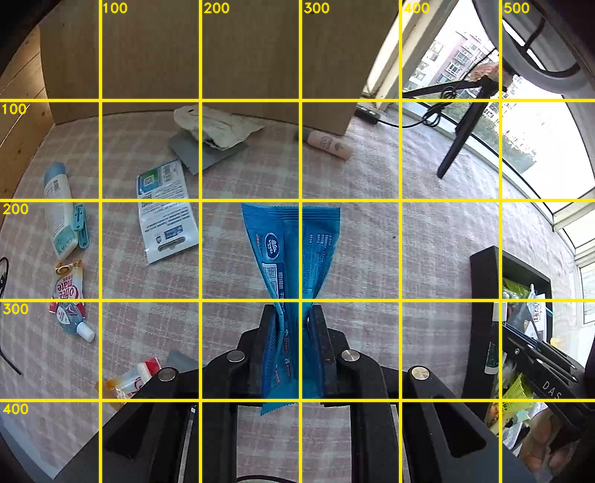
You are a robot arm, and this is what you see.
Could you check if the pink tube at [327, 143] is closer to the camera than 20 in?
yes

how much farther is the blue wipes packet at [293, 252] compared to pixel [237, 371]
1.6 in

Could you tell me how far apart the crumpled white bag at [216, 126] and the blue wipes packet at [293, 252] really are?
8.8 in

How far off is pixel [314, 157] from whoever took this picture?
10.9 in

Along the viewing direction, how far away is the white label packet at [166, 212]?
8.2 in

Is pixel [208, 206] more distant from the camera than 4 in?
yes

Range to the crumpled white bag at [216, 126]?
9.6 in

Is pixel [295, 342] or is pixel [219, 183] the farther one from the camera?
pixel [219, 183]

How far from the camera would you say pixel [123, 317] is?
6.8 in

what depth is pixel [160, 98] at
10.0 in

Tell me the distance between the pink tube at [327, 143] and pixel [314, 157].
1.0 in

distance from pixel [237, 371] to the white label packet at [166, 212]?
7.7 in

